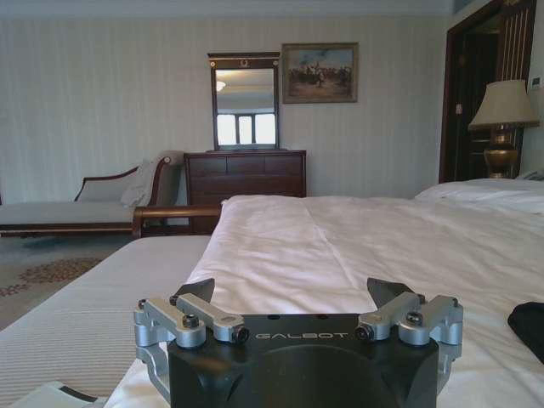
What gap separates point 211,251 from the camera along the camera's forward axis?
808 mm

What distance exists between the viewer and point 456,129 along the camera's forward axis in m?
3.54

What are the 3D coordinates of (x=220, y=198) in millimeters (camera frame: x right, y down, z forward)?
(-512, -98, 3210)

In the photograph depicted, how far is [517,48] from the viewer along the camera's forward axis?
8.341ft

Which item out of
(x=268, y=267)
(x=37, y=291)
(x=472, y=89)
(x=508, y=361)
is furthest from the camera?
(x=472, y=89)

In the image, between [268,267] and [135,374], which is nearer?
[135,374]

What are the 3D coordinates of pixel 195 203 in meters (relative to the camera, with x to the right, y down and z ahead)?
(-0.759, -0.050, 3.224)

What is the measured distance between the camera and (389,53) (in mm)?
3537

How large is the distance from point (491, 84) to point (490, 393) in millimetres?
2673

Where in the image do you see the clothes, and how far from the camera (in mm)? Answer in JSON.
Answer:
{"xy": [528, 327], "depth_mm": 398}

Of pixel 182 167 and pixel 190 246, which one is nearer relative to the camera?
pixel 190 246

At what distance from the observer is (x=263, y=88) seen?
137.94 inches

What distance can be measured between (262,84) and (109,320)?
310.6 cm

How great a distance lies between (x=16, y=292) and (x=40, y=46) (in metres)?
2.63

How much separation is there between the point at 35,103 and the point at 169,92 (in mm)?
1393

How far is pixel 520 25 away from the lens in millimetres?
2508

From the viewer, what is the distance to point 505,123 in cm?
229.0

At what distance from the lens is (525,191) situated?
49.20 inches
